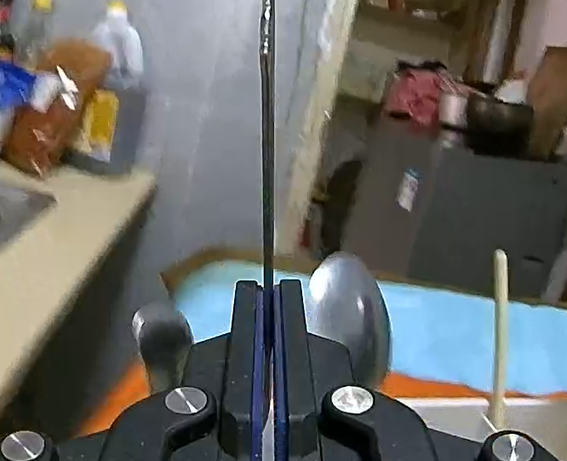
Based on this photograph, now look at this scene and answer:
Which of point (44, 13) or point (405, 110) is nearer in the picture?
point (44, 13)

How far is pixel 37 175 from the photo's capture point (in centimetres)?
64.8

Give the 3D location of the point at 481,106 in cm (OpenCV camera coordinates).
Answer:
(57.0, -34.2, 139.1)

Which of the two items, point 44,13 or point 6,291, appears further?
point 44,13

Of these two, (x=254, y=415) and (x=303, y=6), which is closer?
(x=254, y=415)

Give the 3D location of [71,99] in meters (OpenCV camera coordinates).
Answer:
(-0.290, -0.174, 0.655)

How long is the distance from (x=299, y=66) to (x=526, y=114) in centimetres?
88.8

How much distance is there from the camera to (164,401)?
0.08m

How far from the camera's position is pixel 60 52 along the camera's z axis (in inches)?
26.81

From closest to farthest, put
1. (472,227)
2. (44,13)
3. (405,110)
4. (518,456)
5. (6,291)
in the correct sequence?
1. (518,456)
2. (6,291)
3. (44,13)
4. (472,227)
5. (405,110)

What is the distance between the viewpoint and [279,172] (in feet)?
2.79

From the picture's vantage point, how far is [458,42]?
2.07 meters

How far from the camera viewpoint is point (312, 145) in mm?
846

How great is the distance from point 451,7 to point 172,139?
1.71 meters

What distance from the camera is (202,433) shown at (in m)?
0.08

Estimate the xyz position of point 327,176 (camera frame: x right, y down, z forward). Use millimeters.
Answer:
(175, -212, 2071)

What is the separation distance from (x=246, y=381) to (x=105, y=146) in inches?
26.80

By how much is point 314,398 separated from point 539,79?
172.5 cm

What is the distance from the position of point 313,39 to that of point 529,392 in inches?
23.75

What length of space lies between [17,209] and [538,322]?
59.7 centimetres

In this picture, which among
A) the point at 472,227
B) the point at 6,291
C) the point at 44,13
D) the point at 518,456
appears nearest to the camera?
the point at 518,456

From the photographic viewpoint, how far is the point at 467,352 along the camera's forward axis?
18.27 inches

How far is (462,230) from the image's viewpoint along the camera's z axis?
1.29m
